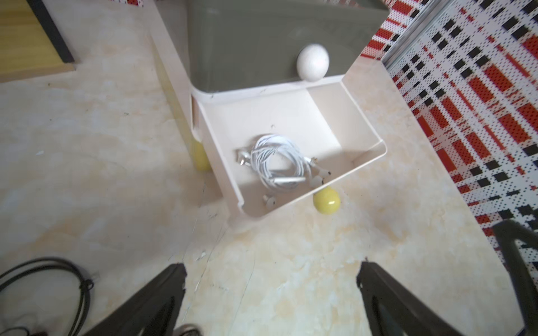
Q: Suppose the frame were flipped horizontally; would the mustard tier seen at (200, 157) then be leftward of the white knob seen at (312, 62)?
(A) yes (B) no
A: B
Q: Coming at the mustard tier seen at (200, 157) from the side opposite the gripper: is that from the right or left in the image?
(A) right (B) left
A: B
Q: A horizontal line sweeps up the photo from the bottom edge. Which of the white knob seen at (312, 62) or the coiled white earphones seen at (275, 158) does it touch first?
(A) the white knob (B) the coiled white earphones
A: B
